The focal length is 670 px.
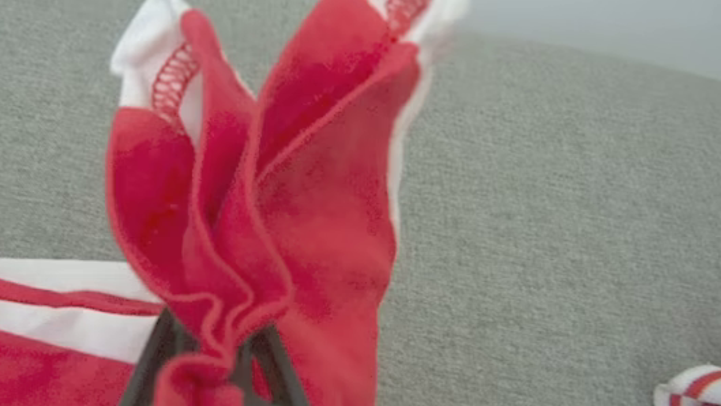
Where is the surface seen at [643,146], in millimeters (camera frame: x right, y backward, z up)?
(115, -307, 23)

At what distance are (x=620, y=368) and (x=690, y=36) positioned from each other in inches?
14.40

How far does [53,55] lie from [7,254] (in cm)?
9.2

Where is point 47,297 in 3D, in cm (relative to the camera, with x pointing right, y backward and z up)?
(-8.2, -16.4, -2.5)

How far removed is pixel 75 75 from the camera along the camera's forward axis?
22.9cm

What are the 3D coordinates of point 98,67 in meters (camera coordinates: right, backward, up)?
(-0.095, -0.236, 0.050)

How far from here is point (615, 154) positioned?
295 millimetres

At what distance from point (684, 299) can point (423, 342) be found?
104 millimetres

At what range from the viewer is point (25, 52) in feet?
0.755

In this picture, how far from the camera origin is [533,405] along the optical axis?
202mm

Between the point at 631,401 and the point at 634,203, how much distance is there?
0.088m

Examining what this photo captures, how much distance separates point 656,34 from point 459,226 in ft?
1.130

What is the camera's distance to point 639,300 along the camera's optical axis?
9.57 inches

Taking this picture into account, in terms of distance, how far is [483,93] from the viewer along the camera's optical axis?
0.297m

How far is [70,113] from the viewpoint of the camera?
215mm

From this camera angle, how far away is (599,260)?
24.8 cm

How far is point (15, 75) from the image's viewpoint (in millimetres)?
221

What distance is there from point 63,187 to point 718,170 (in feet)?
0.879
